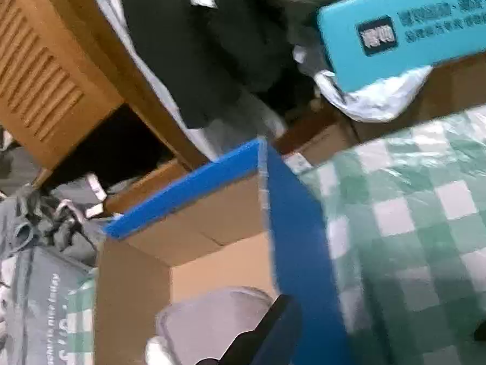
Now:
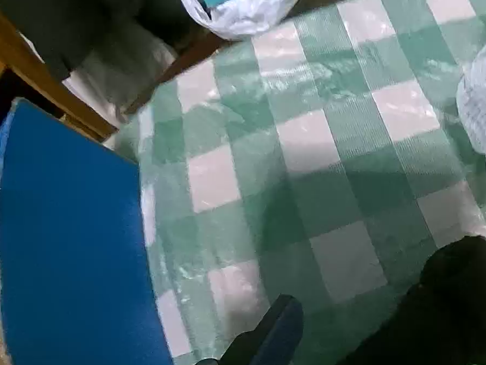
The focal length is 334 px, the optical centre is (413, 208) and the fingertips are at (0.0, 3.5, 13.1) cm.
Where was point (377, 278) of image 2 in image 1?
out of view
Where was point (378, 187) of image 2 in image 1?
out of view
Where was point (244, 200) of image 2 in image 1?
[418, 231]
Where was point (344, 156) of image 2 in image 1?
[479, 209]
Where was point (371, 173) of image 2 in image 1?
out of view
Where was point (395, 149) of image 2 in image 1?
out of view
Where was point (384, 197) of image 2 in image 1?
out of view
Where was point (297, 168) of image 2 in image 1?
[451, 214]
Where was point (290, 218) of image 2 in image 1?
[449, 243]
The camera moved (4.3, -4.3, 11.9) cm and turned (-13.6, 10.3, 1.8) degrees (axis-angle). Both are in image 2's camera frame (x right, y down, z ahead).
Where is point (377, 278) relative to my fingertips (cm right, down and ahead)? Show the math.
Match in image 1: out of view, so can't triangulate
Depth ~ 16.2 cm
Right of the camera = (x - centre x) * depth / focal length = (377 - 413) * 16.2 / 334 = -1.7 cm
Down from the camera = (y - centre y) * depth / focal length = (278 - 208) * 16.2 / 334 = 3.4 cm
From the fingertips = (right, down, depth) - fingertips = (-1.7, 3.4, 16.2) - (0.0, 3.5, 13.1) = (-1.7, -0.1, 3.1) cm
Between the fingers? no
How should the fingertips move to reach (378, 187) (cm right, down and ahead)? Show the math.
Match in image 1: out of view, so can't triangulate
Depth ~ 17.5 cm
Right of the camera = (x - centre x) * depth / focal length = (378 - 413) * 17.5 / 334 = -1.8 cm
Down from the camera = (y - centre y) * depth / focal length = (187 - 208) * 17.5 / 334 = -1.1 cm
From the fingertips = (right, down, depth) - fingertips = (-1.8, -1.1, 17.5) - (0.0, 3.5, 13.1) = (-1.8, -4.6, 4.4) cm
Between the fingers? no
